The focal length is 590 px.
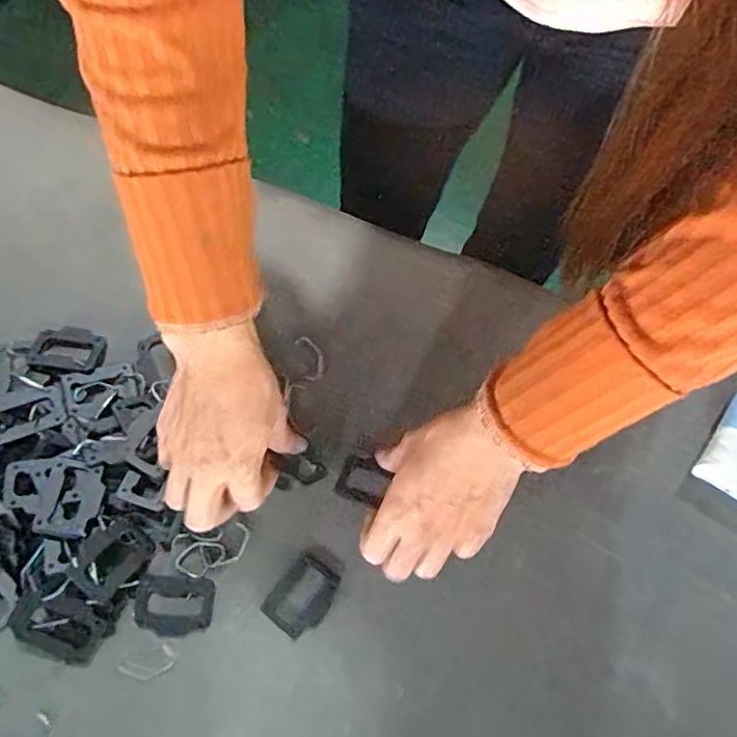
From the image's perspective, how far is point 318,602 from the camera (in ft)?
1.347

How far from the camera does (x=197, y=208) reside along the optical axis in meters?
0.290

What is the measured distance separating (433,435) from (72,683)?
30.1 centimetres

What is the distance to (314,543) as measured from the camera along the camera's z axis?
1.371 ft

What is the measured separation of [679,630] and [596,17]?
0.392 metres

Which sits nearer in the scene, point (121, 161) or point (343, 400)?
point (121, 161)

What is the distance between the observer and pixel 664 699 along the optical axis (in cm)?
39.1

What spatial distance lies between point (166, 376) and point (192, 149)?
210 millimetres

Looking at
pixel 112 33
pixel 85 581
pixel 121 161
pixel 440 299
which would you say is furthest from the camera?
pixel 440 299

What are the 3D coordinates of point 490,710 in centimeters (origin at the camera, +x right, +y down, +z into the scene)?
(8.1, 22.8, 39.5)

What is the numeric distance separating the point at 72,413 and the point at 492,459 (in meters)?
0.301

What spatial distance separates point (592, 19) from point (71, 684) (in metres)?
0.538

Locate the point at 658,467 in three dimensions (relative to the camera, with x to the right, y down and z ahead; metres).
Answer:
(0.205, 0.070, 0.418)

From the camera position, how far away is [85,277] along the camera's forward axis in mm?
478

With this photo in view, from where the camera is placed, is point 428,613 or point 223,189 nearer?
point 223,189

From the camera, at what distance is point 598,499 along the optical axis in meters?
0.418

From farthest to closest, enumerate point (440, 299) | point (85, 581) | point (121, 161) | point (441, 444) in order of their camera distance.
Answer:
point (440, 299)
point (85, 581)
point (441, 444)
point (121, 161)

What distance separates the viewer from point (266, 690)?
1.297ft

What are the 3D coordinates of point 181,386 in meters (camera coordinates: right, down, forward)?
(-0.108, 0.010, 0.341)

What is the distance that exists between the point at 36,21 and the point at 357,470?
5.100ft

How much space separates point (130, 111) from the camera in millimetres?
266

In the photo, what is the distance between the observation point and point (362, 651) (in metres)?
0.404

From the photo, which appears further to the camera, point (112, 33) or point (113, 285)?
point (113, 285)
